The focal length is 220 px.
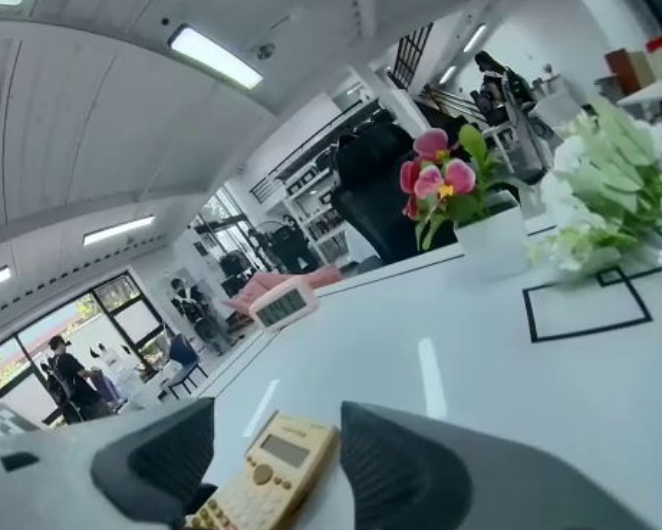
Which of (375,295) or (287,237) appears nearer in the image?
(375,295)

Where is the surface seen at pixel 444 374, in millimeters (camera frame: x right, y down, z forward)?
(91, 80, 152)

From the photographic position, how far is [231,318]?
369.0cm

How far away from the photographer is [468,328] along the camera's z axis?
0.181 metres

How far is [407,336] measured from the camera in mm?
217

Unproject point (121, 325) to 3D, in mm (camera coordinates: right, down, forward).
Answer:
(-3809, 1012, 2713)

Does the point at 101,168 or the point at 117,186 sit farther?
the point at 117,186

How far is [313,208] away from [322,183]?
407 millimetres

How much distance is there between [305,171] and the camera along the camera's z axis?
309.6cm

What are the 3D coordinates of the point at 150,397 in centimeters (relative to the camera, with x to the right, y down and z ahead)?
(-286.5, 211.9, 231.3)

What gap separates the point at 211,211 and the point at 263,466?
15.868 feet

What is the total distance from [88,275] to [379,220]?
465.6cm

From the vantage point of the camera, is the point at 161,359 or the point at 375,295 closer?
the point at 375,295

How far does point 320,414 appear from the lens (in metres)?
0.172

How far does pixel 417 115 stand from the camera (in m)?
3.960

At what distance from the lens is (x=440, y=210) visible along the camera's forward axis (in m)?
0.198

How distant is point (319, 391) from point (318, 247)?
300.9 cm

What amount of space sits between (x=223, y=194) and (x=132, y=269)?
2.447 metres

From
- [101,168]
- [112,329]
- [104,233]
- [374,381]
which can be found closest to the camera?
[374,381]

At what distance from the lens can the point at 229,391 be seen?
0.294 metres

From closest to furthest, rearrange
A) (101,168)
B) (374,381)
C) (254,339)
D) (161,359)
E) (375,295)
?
(374,381), (375,295), (254,339), (101,168), (161,359)

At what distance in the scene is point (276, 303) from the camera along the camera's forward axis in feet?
1.395

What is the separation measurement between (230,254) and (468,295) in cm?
455.7
